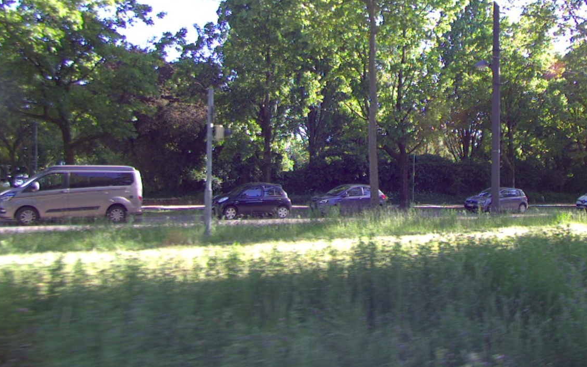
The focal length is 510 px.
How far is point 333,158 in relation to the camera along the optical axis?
35635mm

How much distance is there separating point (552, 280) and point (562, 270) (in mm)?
774

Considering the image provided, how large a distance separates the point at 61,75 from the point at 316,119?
782 inches

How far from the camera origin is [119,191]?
2008 centimetres

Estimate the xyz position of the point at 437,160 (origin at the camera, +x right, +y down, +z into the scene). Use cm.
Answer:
(1157, -176, 4024)

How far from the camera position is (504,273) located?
4.93 meters

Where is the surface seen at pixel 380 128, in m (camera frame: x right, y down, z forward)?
(4.91, -2.91, 28.32)

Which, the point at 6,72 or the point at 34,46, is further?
the point at 6,72

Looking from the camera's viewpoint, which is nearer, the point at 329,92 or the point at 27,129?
the point at 27,129

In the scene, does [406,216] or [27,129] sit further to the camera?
[27,129]

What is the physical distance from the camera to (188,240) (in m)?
11.4

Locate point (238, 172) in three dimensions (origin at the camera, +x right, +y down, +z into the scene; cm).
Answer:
(-350, -66, 3356)

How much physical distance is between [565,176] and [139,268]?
52.9m

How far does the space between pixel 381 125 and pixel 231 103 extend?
843cm

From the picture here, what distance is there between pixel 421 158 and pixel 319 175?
9.01 meters

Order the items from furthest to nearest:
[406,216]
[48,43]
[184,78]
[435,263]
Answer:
[184,78] → [48,43] → [406,216] → [435,263]

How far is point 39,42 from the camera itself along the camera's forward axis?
19.8 meters

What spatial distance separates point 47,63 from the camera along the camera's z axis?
64.1 feet

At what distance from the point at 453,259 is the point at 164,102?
1081 inches

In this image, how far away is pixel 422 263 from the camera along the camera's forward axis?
526 centimetres

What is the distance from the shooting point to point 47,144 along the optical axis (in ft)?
222

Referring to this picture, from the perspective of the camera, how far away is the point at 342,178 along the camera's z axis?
123 ft

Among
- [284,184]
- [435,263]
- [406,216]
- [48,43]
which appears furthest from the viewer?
[284,184]
